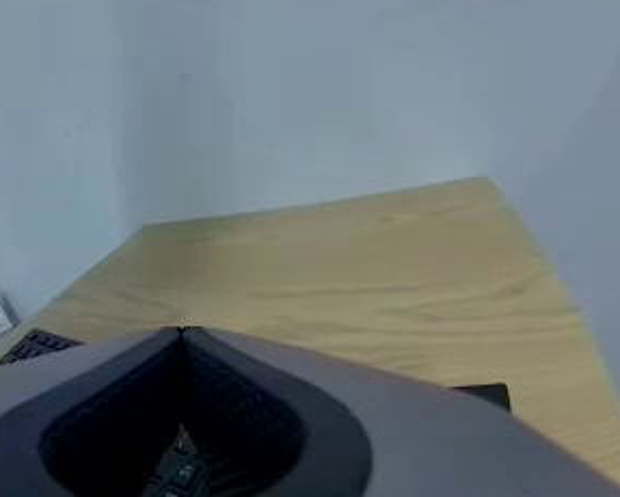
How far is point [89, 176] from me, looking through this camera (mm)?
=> 505
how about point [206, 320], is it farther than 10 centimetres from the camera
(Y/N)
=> Y
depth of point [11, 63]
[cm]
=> 38.0
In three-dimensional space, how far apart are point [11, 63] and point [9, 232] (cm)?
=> 47.2
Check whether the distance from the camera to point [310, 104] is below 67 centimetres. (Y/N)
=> Y
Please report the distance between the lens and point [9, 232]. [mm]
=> 620
